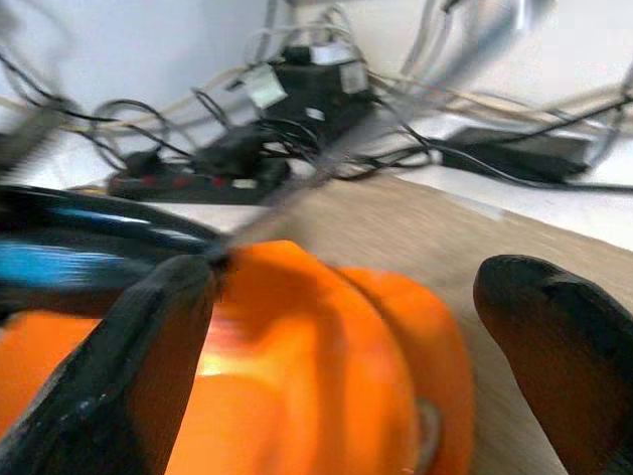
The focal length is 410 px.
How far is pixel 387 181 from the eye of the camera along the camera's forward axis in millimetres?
444

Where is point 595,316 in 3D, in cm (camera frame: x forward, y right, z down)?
(6.6, 4.6, 1.3)

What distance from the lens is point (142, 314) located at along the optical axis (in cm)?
6.8

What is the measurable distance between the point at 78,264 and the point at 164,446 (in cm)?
6.3

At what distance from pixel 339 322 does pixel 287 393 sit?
0.05 m

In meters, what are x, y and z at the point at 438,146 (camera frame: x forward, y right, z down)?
(0.440, 0.132, -0.100)

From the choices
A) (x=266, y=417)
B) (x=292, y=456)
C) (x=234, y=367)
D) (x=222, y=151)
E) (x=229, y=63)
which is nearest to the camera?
(x=292, y=456)

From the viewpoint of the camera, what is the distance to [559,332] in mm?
71

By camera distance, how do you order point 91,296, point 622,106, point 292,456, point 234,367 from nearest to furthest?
point 91,296 → point 292,456 → point 234,367 → point 622,106

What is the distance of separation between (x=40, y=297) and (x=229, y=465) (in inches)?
4.70

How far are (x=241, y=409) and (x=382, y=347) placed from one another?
89 mm

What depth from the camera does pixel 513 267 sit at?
8.8 cm

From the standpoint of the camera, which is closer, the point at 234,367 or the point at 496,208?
the point at 234,367

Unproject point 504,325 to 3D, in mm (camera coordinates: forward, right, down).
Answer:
(88, 41, 19)

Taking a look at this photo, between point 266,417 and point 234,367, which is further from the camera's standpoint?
point 234,367

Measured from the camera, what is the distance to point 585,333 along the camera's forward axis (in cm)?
6.5

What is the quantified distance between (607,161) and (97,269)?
422mm

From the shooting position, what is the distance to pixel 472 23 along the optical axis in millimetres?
436

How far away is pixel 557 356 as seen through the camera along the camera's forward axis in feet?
0.24

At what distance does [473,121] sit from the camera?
46.7 cm

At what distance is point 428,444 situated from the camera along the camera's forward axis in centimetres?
17.2

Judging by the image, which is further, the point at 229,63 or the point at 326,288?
the point at 229,63

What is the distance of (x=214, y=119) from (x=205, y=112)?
0.02 m
